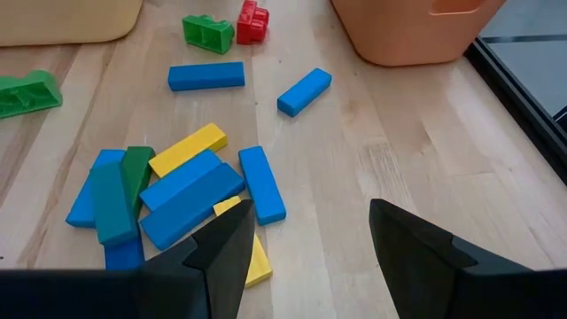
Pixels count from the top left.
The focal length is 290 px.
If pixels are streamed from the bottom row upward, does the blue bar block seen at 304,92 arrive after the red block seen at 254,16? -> No
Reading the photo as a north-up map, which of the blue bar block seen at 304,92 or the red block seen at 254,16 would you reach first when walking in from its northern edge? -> The red block
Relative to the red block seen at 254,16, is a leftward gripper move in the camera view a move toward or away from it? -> Toward
